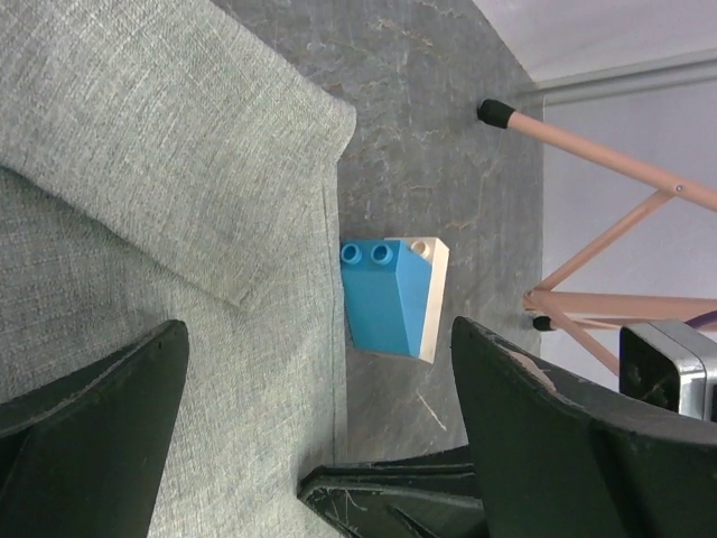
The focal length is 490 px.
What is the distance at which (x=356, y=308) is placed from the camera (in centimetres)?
23.6

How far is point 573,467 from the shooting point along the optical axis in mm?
80

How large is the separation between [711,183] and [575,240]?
158mm

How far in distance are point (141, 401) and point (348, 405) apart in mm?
148

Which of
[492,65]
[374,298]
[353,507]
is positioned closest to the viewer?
[353,507]

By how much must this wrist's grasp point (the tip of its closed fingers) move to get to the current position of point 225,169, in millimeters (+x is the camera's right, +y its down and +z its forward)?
(-33, -53, 15)

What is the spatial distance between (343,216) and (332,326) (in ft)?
0.174

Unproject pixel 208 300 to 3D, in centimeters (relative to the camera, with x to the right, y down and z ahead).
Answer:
(-5.2, 1.1, 16.3)

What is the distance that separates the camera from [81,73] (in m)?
0.123

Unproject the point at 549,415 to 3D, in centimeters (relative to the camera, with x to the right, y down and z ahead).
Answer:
(3.3, 2.6, 8.7)

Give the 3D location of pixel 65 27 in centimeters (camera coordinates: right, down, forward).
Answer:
(-7.6, -6.2, 11.9)

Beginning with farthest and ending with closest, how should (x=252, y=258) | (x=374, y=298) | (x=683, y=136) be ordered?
(x=683, y=136) → (x=374, y=298) → (x=252, y=258)

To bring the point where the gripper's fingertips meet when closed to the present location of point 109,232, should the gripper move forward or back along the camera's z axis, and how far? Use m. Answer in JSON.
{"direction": "back", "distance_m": 0.018}

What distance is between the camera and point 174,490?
0.147 m

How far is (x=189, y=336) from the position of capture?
155 mm

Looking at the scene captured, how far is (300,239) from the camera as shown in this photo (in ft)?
0.671

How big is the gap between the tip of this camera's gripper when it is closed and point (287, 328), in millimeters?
54

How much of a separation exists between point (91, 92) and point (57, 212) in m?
0.034

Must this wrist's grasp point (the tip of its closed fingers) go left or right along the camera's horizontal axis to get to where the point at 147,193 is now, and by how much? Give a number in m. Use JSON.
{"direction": "left", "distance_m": 0.050}

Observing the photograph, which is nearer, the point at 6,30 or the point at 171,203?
the point at 6,30

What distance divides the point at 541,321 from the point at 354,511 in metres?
0.465

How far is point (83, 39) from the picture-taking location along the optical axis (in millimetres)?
123

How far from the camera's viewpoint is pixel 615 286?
643mm

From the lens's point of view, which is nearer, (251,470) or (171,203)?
(171,203)

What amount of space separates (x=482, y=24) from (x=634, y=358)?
0.317 metres

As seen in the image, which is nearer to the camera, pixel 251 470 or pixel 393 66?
pixel 251 470

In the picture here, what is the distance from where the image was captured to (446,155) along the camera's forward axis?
1.142ft
